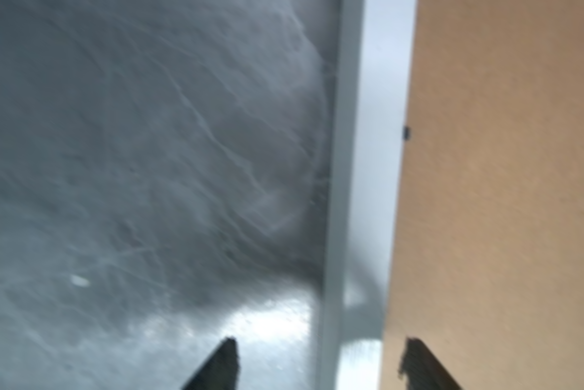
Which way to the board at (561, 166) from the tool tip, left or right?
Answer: Right
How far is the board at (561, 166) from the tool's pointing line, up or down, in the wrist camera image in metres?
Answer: 0.039 m up
